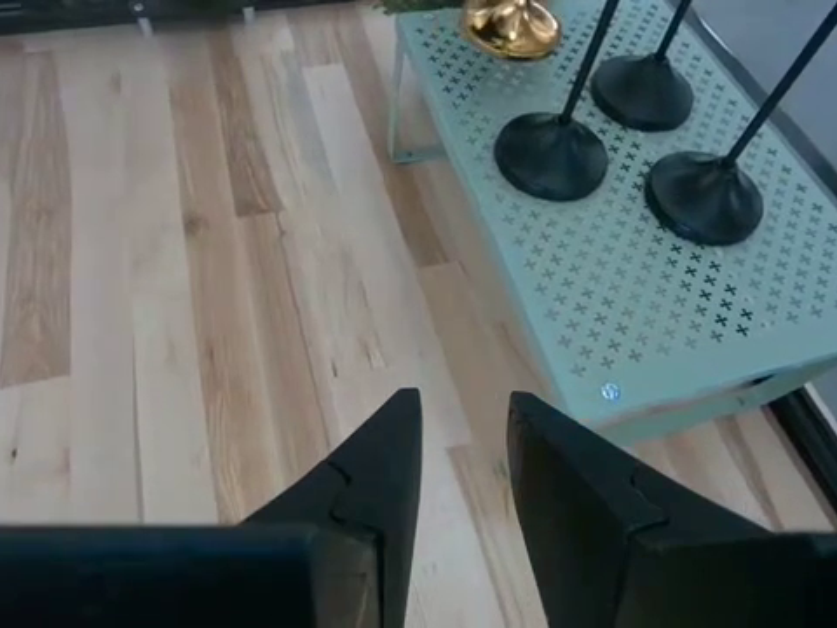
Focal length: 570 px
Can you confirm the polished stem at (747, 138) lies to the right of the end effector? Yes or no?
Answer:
Yes
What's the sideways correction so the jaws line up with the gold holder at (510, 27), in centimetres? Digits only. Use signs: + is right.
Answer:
5.4
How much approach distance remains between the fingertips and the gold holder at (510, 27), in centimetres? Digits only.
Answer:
32.2
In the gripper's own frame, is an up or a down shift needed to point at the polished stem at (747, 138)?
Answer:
up
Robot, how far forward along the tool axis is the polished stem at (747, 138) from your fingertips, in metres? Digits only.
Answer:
0.213
